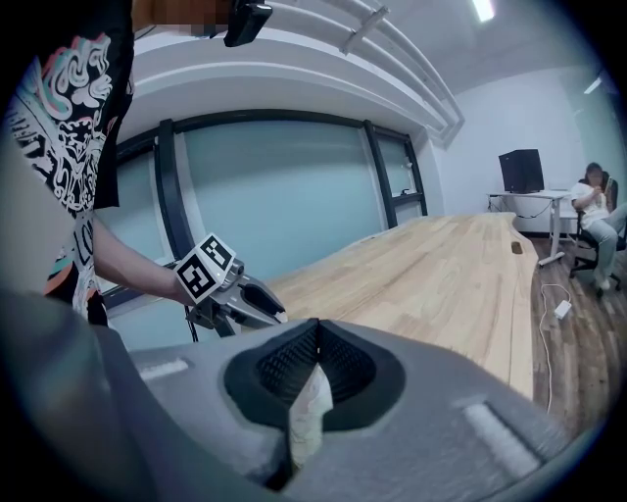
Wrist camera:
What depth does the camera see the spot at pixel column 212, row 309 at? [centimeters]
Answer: I'd estimate 19.0cm.
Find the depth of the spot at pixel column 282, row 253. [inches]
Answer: Roughly 39.2in from the viewpoint.
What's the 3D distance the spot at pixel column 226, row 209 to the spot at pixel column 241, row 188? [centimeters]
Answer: Approximately 15.8cm.
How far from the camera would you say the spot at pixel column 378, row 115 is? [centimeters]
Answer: Around 108.4cm.
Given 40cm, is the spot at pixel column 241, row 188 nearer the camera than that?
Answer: nope
